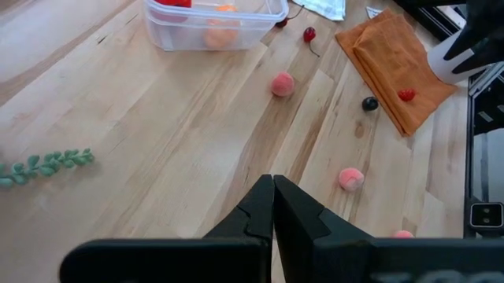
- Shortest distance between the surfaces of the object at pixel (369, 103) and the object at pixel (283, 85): 6 in
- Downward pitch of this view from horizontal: 60°
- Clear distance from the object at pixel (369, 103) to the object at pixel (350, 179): 5 in
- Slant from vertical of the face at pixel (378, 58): 83°
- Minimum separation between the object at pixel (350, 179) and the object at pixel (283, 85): 5 in
